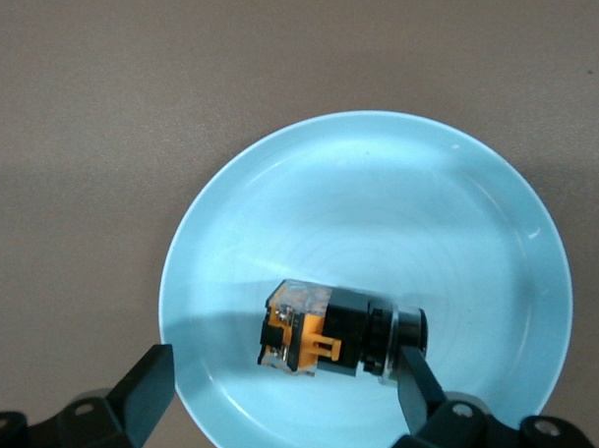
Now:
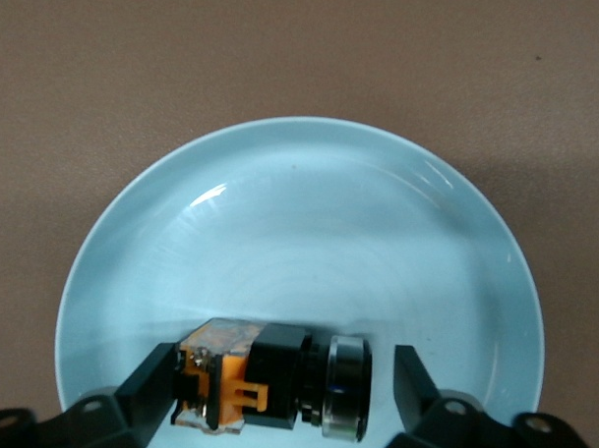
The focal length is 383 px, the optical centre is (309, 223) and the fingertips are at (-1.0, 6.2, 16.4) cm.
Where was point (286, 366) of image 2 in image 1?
[357, 326]
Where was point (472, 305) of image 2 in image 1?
[511, 286]
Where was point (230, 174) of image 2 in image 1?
[310, 156]
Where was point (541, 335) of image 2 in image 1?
[570, 316]
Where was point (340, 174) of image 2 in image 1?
[408, 163]
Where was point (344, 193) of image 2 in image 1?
[410, 179]
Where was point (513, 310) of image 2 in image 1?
[547, 292]
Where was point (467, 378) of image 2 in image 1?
[498, 346]
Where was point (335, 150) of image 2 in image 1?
[406, 142]
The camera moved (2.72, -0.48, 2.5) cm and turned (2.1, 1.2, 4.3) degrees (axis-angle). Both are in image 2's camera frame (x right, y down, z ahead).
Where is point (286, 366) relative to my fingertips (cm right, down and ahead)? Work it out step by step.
Same point in image 1: (357, 326)
Lens distortion: small
With the camera's turn undone = (357, 326) rotated by (-2.1, -1.2, -4.3) degrees = (358, 337)
Shift in x = 358 − 286 = 72 px
Pixels from centre = 358 − 309 = 49 px
Depth = (focal length × move right − pixels from centre × move ahead) ÷ shift = (383 × 2.72 − 49 × 2.5) ÷ 72 = (1041.76 − 122.5) ÷ 72 = 919.26 ÷ 72 = 12.8 cm
Right of the camera = (x − centre x) × depth ÷ focal length = (286 − 309) × 12.8 ÷ 383 = -0.8 cm
Down from the camera = (y − centre y) × depth ÷ focal length = (366 − 223) × 12.8 ÷ 383 = 4.8 cm
Offset = (right, down, depth) − fingertips = (-0.8, 4.8, 12.8) − (-1.0, 6.2, 16.4) = (0.2, -1.4, -3.6) cm
Would the fingertips close on that exact spot? maybe
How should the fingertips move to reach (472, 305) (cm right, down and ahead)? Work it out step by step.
Same point in image 1: (511, 286)
Lens distortion: small
With the camera's turn undone = (511, 286) rotated by (-2.1, -1.2, -4.3) degrees = (507, 285)
Shift in x = 507 − 472 = 35 px
Pixels from centre = 507 − 309 = 198 px
Depth = (focal length × move right − pixels from centre × move ahead) ÷ shift = (383 × 2.72 − 198 × 2.5) ÷ 35 = (1041.76 − 495) ÷ 35 = 546.76 ÷ 35 = 15.6 cm
Right of the camera = (x − centre x) × depth ÷ focal length = (472 − 309) × 15.6 ÷ 383 = 6.6 cm
Down from the camera = (y − centre y) × depth ÷ focal length = (305 − 223) × 15.6 ÷ 383 = 3.3 cm
Offset = (right, down, depth) − fingertips = (6.6, 3.3, 15.6) − (-1.0, 6.2, 16.4) = (7.6, -2.9, -0.8) cm
Would the fingertips close on that exact spot? no
